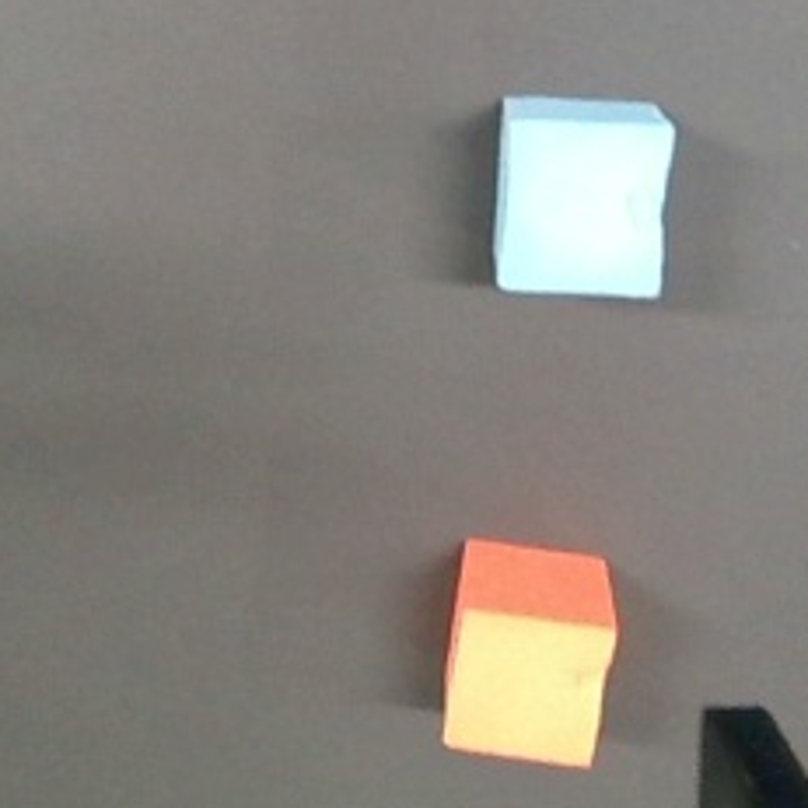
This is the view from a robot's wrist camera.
Is the 0.1 m opening of the gripper wide enough for the orange block at (533,631)? yep
The camera is staying still. Which way should the orange block at (533,631) move so it's centred from side to side in the photo? left
